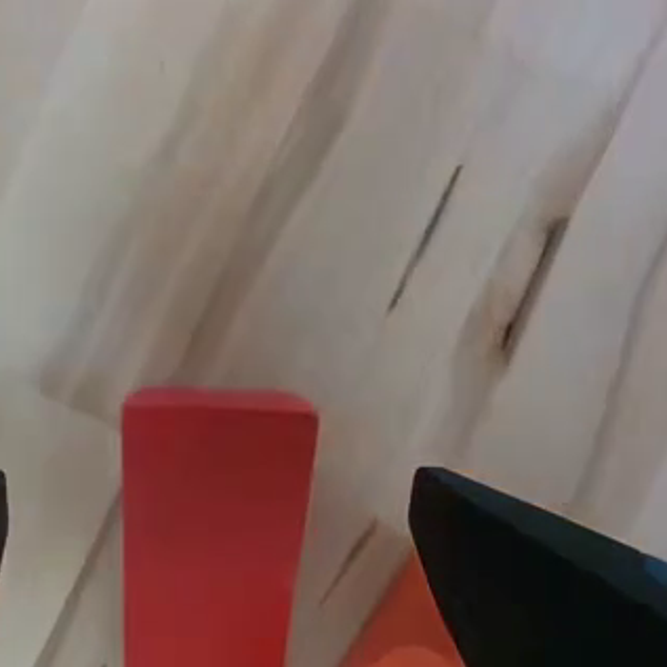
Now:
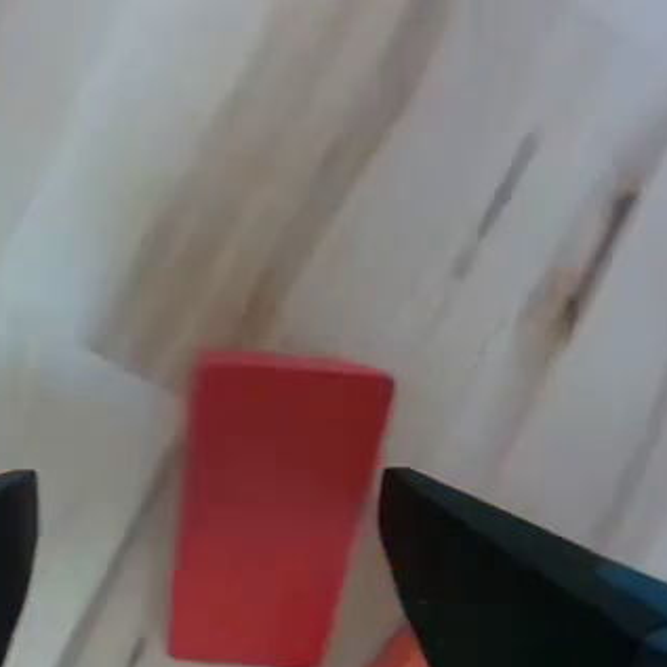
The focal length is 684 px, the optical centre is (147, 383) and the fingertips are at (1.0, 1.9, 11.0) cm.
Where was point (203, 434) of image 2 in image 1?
[136, 472]
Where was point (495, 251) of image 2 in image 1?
[427, 279]
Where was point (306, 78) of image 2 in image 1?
[235, 121]
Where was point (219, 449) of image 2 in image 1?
[156, 485]
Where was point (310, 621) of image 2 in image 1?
[264, 650]
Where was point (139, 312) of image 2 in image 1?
[85, 353]
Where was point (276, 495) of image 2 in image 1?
[213, 528]
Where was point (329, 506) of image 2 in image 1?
[272, 535]
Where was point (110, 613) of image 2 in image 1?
[70, 644]
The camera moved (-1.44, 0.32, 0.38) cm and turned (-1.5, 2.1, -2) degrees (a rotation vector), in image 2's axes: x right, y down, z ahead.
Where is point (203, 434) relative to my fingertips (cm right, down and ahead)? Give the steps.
Match in image 1: (136, 472)
Lens distortion: small
Corrected for the turn = (136, 472) rotated by (1.5, -2.1, 2) degrees = (108, 453)
Shift in x = 108 - 203 = -95 px
Pixels from centre = 108 - 147 = -39 px
Depth = (focal length * move right - pixels from centre * move ahead) / shift = (684 * (-1.44) - (-39) * 0.38) / (-95) = (-984.96 - (-14.82)) / (-95) = -970.14 / (-95) = 10.2 cm
Right of the camera = (x - centre x) * depth / focal length = (203 - 147) * 10.2 / 684 = 0.8 cm
Down from the camera = (y - centre y) * depth / focal length = (434 - 383) * 10.2 / 684 = 0.8 cm
Offset = (right, down, depth) - fingertips = (0.8, 0.8, 10.2) - (1.0, 1.9, 11.0) = (-0.2, -1.1, -0.8) cm
If I closed now, would that point be between the fingertips? maybe
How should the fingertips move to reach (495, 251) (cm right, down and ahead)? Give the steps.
Match in image 1: (427, 279)
Lens distortion: small
Corrected for the turn = (427, 279) rotated by (1.5, -2.1, 2) degrees = (403, 272)
Shift in x = 403 - 495 = -92 px
Pixels from centre = 403 - 147 = 256 px
Depth = (focal length * move right - pixels from centre * move ahead) / shift = (684 * (-1.44) - 256 * 0.38) / (-92) = (-984.96 - 97.28) / (-92) = -1082.24 / (-92) = 11.8 cm
Right of the camera = (x - centre x) * depth / focal length = (495 - 147) * 11.8 / 684 = 6.0 cm
Down from the camera = (y - centre y) * depth / focal length = (251 - 383) * 11.8 / 684 = -2.3 cm
Offset = (right, down, depth) - fingertips = (6.0, -2.3, 11.8) - (1.0, 1.9, 11.0) = (5.0, -4.2, 0.8) cm
If I closed now, would that point be between the fingertips? no
